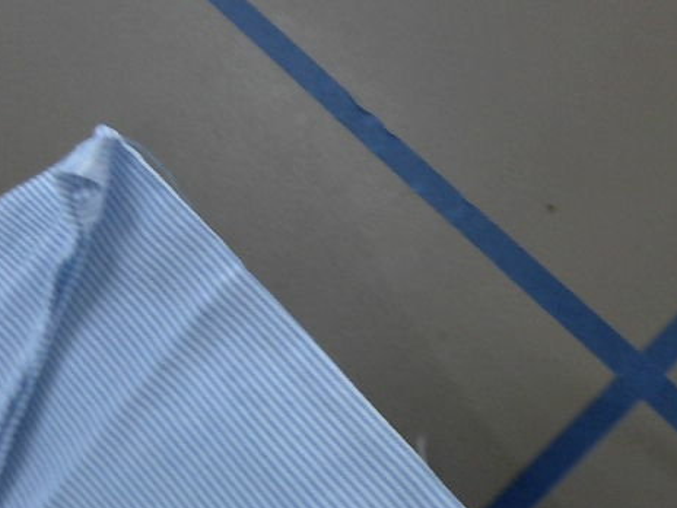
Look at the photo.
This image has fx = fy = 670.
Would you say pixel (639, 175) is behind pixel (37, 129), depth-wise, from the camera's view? No
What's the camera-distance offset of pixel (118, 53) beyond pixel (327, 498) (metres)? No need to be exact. 0.06 meters
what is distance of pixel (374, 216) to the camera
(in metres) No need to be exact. 0.24 meters
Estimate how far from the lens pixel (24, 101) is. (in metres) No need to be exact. 0.28 meters
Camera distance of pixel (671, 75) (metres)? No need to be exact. 0.23 meters
